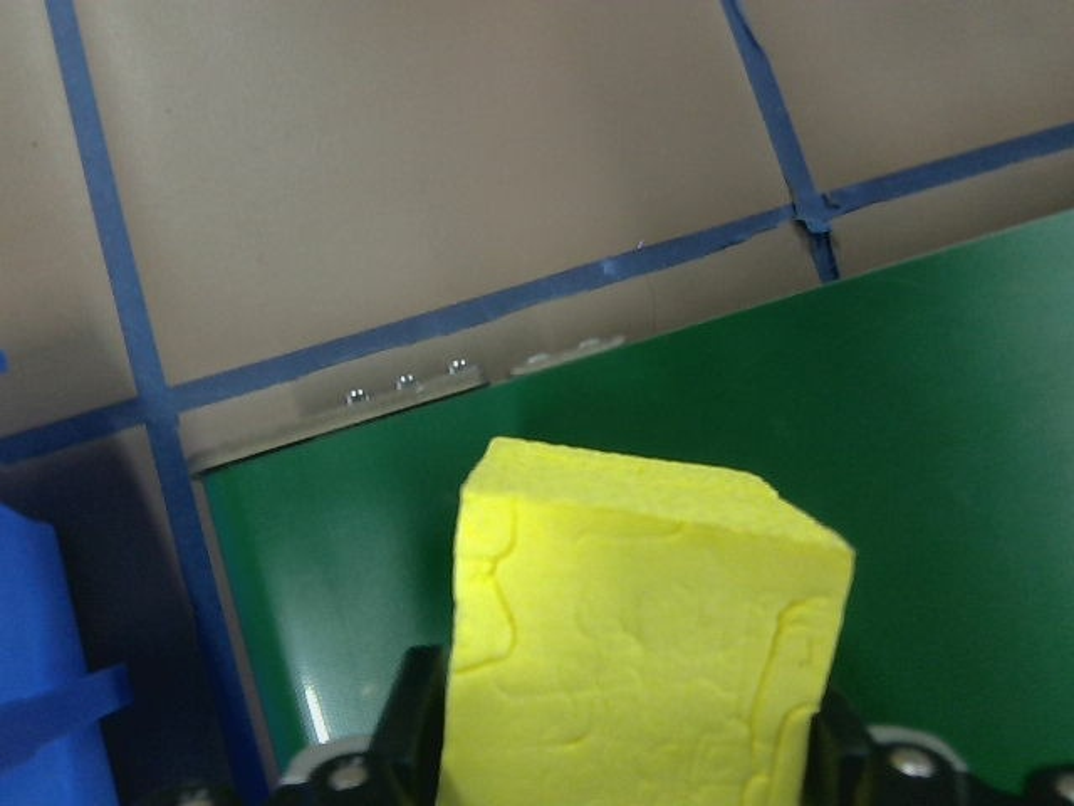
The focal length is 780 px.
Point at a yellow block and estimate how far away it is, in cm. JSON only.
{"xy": [650, 605], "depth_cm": 12.6}
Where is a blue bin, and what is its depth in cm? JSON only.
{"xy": [54, 763], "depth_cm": 21.4}
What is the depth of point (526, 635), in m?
0.127
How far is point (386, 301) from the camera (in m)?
0.274
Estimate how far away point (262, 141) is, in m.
0.281
